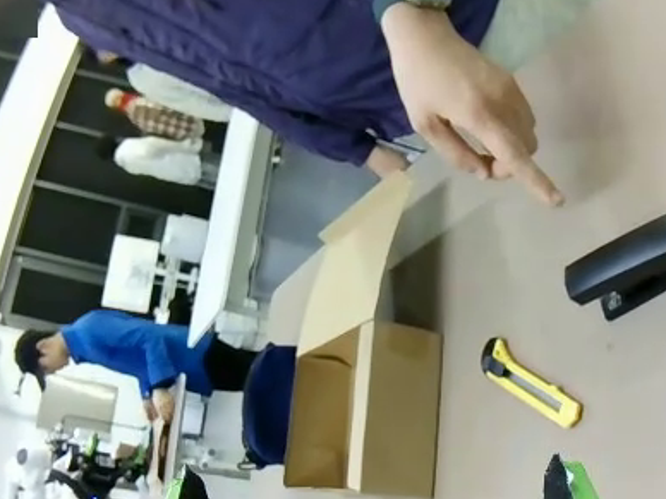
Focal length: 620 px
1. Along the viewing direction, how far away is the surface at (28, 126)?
637.7 cm
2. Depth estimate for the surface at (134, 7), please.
75.5 cm
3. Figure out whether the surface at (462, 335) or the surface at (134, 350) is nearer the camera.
The surface at (462, 335)
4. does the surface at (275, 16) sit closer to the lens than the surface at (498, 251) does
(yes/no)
No
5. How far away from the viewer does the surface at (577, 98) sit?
54.1 cm
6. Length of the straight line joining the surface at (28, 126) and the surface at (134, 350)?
511.2 cm
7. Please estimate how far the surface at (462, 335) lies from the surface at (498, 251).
9.7 cm
